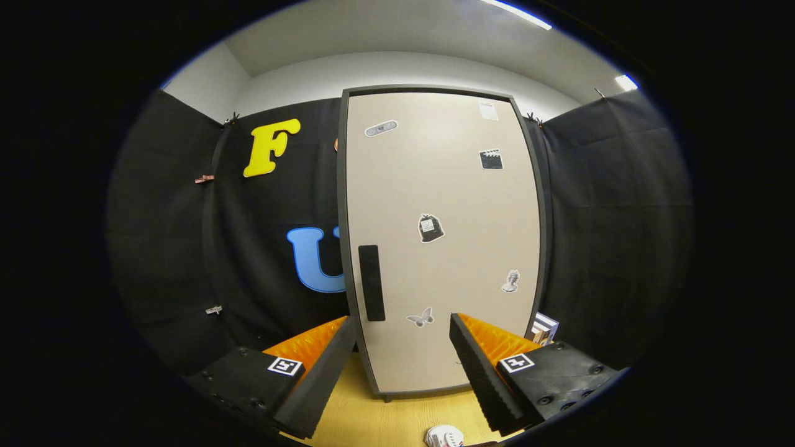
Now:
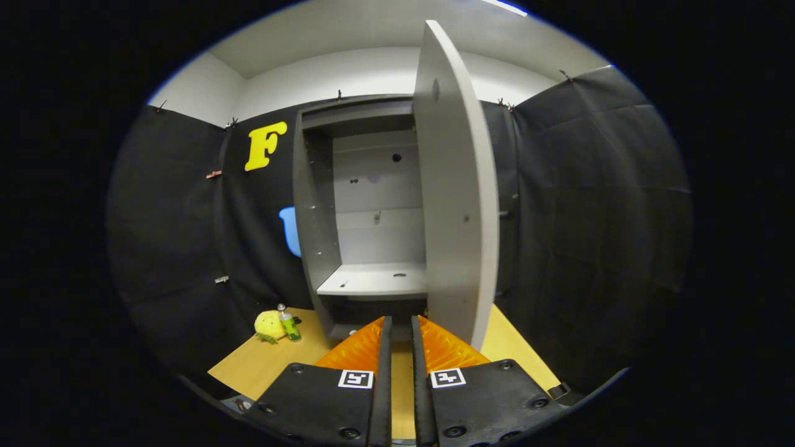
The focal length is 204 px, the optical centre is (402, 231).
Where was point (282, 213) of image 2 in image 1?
[291, 234]
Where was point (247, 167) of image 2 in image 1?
[246, 173]
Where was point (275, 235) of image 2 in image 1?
[279, 260]
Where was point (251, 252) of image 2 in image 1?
[251, 277]
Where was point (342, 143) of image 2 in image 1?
hidden
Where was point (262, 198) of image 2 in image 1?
[262, 213]
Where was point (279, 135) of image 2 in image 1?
[290, 135]
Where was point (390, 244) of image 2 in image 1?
hidden
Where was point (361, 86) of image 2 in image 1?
hidden
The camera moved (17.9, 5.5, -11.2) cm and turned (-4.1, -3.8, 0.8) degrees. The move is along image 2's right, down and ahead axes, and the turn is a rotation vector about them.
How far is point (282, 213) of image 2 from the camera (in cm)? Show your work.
Same point in image 1: (291, 234)
Lens distortion: too large to triangulate
Depth ≈ 83.6 cm
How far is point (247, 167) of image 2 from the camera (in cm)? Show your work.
Same point in image 1: (246, 173)
Lens distortion: too large to triangulate
Depth ≈ 78.8 cm
